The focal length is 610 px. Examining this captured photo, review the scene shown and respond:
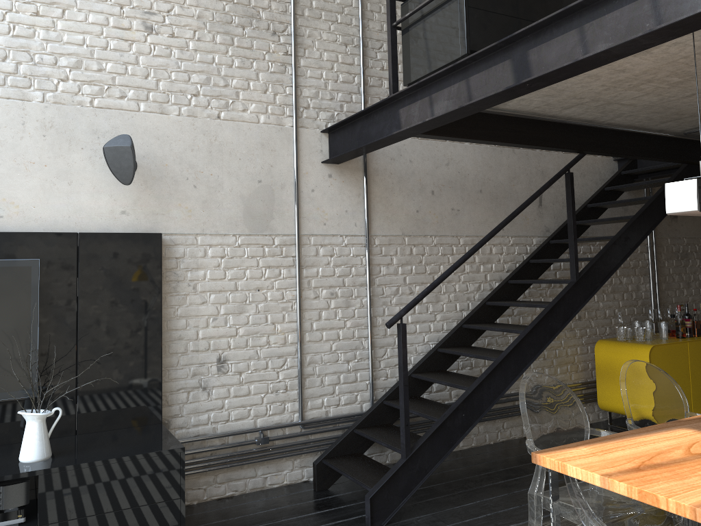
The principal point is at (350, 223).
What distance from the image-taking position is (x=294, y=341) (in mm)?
4269

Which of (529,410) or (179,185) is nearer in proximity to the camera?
(529,410)

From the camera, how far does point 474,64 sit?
10.0ft

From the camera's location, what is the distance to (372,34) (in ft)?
15.7

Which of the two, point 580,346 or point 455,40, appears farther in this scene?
point 580,346

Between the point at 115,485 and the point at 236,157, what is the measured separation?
214 centimetres

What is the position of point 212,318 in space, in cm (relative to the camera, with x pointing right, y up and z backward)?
(-91, -63, -401)

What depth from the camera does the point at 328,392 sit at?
4.36 m

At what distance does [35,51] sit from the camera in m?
3.64

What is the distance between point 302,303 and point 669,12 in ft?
9.67

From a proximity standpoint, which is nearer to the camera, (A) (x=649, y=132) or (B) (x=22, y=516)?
(B) (x=22, y=516)

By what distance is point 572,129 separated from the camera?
429 centimetres

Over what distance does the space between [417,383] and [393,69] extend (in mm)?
2263

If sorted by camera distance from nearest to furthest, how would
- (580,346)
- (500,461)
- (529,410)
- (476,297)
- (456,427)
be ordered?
(529,410) < (456,427) < (500,461) < (476,297) < (580,346)

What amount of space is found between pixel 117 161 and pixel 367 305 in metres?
2.04

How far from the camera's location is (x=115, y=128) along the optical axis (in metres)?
3.82

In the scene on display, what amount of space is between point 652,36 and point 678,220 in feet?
16.2

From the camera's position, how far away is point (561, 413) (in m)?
2.82

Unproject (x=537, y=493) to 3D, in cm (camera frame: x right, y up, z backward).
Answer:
(81, -117, -262)

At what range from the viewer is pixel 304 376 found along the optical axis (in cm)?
429

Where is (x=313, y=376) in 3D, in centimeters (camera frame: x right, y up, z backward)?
(-27, -109, -432)

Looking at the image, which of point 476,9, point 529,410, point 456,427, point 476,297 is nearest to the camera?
point 529,410

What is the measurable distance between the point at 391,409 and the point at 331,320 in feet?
2.51
